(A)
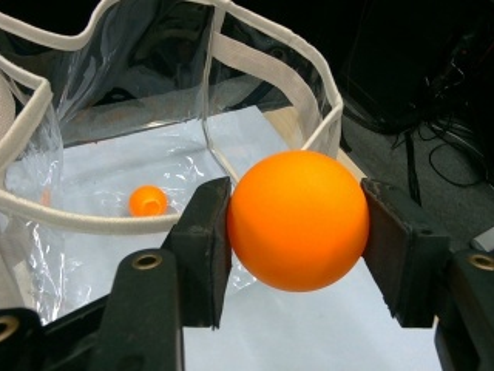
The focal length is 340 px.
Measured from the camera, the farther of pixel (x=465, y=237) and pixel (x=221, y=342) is pixel (x=465, y=237).
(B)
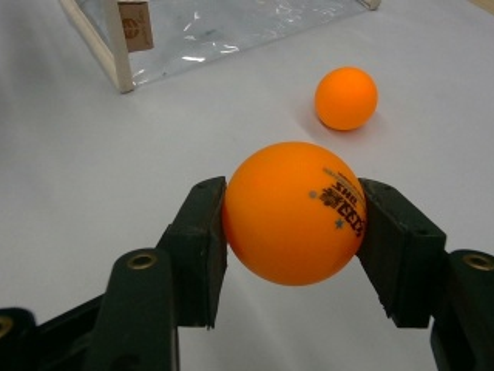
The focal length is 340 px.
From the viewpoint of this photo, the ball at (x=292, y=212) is 6.4 centimeters away.
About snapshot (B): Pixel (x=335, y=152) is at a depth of 21.4 centimeters.
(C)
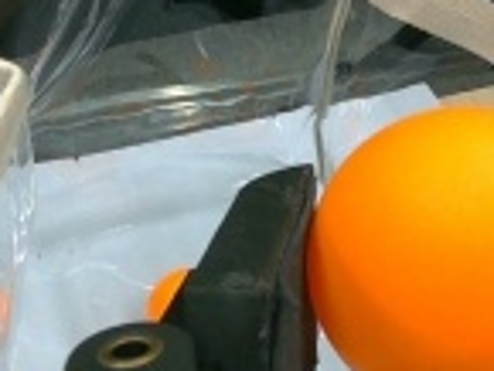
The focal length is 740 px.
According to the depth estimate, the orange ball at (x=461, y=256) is 6.9 centimeters from the camera.
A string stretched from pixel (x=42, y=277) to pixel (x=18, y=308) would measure 2.0 centimeters.
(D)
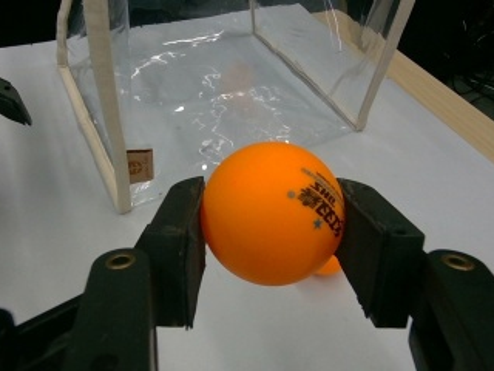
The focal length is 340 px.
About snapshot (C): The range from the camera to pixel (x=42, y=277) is 40.8 centimeters.
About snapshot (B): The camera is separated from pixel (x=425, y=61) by 26.9 centimeters.
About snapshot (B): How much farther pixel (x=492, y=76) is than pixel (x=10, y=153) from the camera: 5.0 centimeters.
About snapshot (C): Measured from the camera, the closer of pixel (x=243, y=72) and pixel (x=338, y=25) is pixel (x=338, y=25).
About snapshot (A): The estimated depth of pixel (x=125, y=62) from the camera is 33.6 centimeters.
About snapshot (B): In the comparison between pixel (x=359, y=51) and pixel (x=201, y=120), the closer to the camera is pixel (x=201, y=120).
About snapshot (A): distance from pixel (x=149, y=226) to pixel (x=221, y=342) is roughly 21.6 centimeters
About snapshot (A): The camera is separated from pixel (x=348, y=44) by 135.2 centimeters.
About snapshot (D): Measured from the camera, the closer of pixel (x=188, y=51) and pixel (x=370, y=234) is pixel (x=370, y=234).
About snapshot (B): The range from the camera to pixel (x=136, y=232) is 18.2 centimeters.
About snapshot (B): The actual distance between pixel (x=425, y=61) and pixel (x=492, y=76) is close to 5.5 centimeters.
